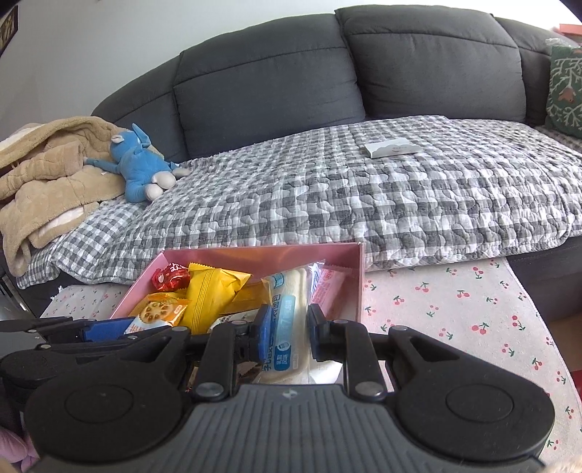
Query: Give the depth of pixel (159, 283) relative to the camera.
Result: 29.5cm
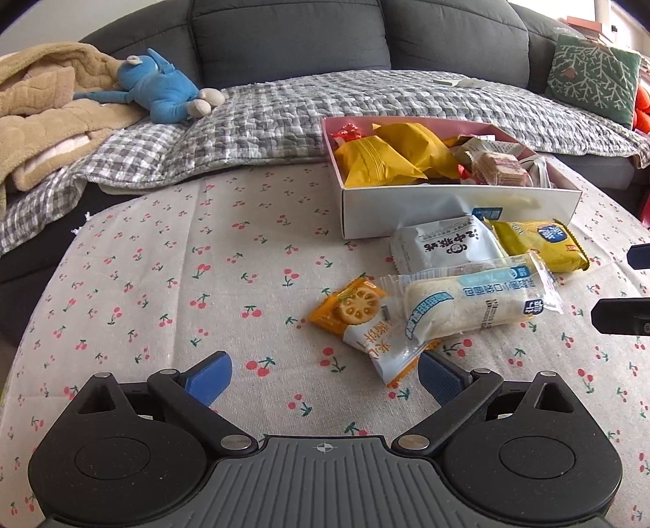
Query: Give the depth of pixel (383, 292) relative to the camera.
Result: 19.0cm
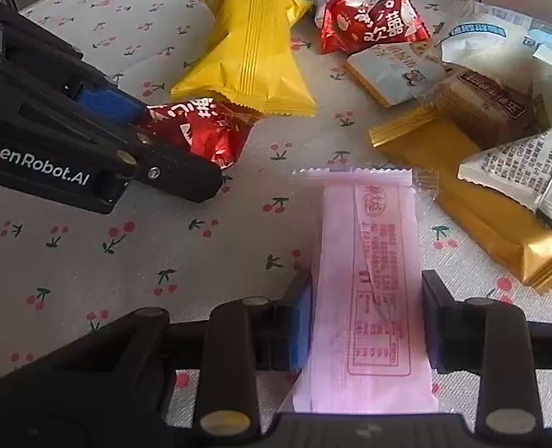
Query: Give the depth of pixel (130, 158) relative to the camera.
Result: 13.8cm
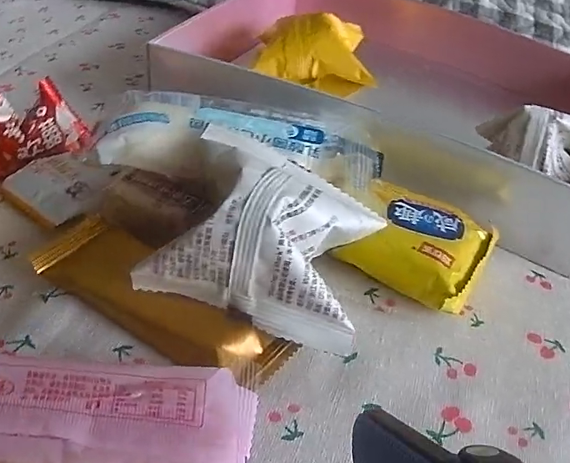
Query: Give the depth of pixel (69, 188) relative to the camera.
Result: 28.1cm
